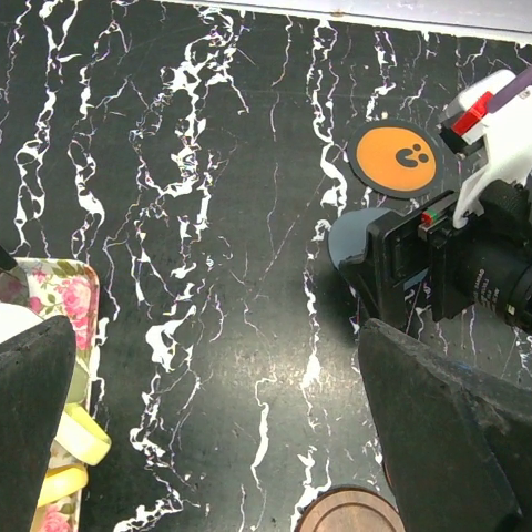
the dark brown coaster located at (350, 509) depth from viewpoint:
360 mm
the orange coaster located at (392, 150) width across:
81 mm
the orange coaster located at (392, 150) z distance from camera:
451 mm
